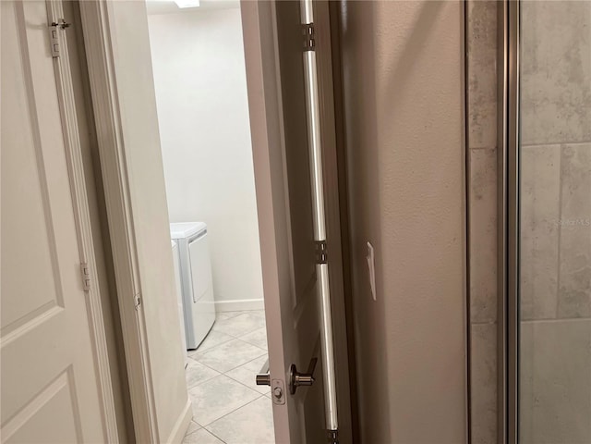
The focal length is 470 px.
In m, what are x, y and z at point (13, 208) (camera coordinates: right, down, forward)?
(-0.83, -0.04, 1.38)

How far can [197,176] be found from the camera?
4441 millimetres

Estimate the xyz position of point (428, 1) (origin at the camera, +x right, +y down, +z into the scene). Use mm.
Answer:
(254, -419, 887)

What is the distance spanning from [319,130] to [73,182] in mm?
915

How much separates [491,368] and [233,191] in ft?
12.1

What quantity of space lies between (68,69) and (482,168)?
149 centimetres

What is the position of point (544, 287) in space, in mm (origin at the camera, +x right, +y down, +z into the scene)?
(451, 118, 844)

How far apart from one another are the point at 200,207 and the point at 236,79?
1249 millimetres

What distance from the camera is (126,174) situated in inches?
76.9

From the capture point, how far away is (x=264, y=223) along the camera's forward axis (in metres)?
0.89

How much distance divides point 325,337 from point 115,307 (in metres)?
0.96

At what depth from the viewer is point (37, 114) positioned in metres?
1.50

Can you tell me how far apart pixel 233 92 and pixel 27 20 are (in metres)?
2.89

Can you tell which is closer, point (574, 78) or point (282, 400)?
point (574, 78)

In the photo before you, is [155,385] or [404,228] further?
[155,385]

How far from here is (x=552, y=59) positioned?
777mm

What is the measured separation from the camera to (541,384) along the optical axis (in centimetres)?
87

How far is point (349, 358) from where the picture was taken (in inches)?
63.6

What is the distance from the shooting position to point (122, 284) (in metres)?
1.96

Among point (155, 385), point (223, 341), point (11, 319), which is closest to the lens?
point (11, 319)

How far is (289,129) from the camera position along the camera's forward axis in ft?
3.94

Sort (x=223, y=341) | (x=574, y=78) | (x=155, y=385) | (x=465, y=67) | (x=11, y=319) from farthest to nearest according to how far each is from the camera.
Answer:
(x=223, y=341) > (x=155, y=385) > (x=11, y=319) > (x=465, y=67) > (x=574, y=78)

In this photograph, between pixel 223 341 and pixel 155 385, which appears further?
pixel 223 341
